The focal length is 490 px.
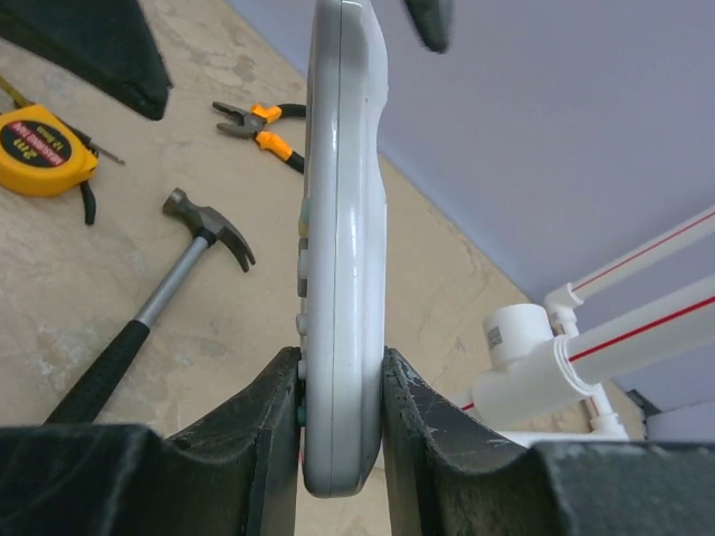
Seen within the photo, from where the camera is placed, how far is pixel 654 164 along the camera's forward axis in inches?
21.43

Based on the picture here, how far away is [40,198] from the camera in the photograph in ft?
1.02

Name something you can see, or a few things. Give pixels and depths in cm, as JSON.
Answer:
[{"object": "white remote control", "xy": [341, 223], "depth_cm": 11.9}]

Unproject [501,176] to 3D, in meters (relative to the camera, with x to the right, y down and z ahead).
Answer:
(0.181, -0.114, 0.615)

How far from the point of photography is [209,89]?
1.557 feet

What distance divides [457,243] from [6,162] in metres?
0.47

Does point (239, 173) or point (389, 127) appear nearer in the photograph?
point (239, 173)

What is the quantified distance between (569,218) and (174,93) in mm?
476

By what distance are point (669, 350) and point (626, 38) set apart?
40.7 cm

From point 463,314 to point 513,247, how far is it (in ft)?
0.55

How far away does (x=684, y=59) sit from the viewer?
481mm

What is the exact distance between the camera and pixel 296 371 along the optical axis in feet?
0.39

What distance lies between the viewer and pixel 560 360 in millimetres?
243

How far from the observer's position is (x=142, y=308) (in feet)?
1.00

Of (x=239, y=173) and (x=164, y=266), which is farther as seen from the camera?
(x=239, y=173)

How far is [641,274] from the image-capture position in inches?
24.65

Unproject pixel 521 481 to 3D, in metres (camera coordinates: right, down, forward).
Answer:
(0.013, 0.017, 0.039)

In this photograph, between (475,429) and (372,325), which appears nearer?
(475,429)
